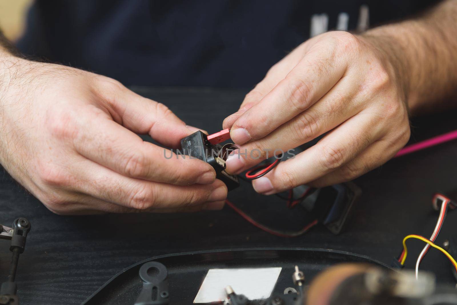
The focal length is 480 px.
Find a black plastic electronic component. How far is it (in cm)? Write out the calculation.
Pixel: (210, 155)
Edges: (188, 135), (239, 182)
Span in pixels = √((239 − 188)² + (182 − 135)²) = 69 px
True span ≈ 4.0 cm
Distance = focal length × true span ÷ span in pixels = 480 × 4.0 ÷ 69 = 27.8 cm
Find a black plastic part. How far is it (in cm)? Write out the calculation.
Pixel: (333, 204)
Edges: (316, 215), (360, 188)
Span in pixels = √((360 − 316)² + (215 − 188)²) = 52 px
True span ≈ 3.3 cm
Distance = focal length × true span ÷ span in pixels = 480 × 3.3 ÷ 52 = 30.5 cm
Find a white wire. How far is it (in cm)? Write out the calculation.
Pixel: (432, 237)
Edges: (416, 279), (447, 202)
Span in pixels = √((447 − 416)² + (279 − 202)²) = 83 px
True span ≈ 4.8 cm
Distance = focal length × true span ÷ span in pixels = 480 × 4.8 ÷ 83 = 27.8 cm
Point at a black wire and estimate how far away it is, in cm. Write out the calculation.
Pixel: (270, 168)
Edges: (249, 179), (284, 155)
Span in pixels = √((284 − 249)² + (179 − 155)²) = 42 px
True span ≈ 2.6 cm
Distance = focal length × true span ÷ span in pixels = 480 × 2.6 ÷ 42 = 29.7 cm
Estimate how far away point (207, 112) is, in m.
0.40
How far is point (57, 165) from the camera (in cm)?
25.0
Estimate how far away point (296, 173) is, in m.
0.28
